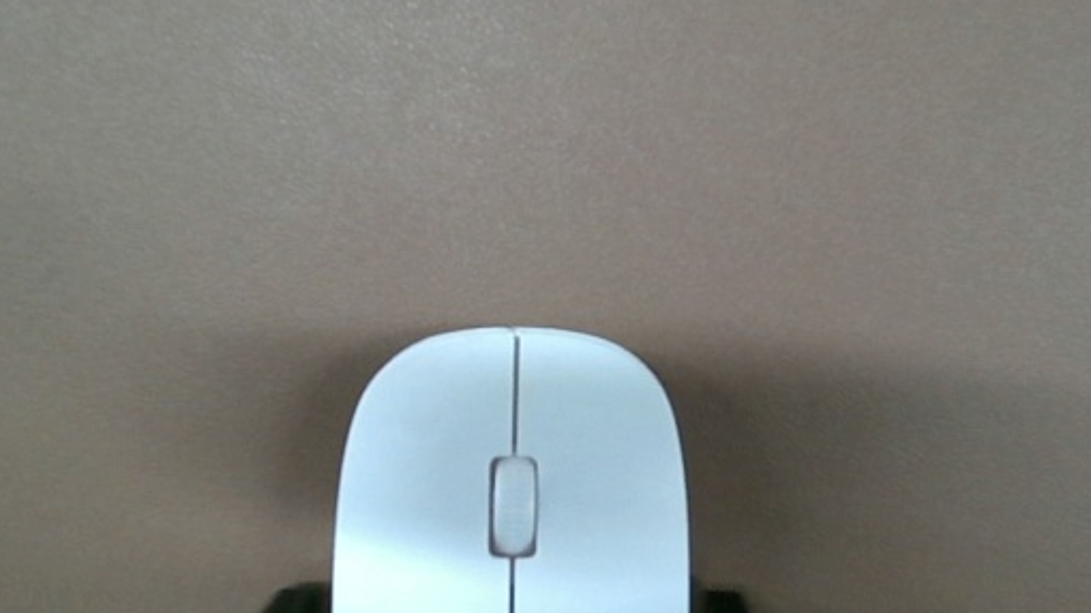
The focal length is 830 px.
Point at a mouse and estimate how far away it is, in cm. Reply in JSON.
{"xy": [509, 549], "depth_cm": 13.5}
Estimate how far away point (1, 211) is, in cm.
14.4
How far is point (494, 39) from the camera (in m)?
0.144
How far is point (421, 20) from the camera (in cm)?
14.3
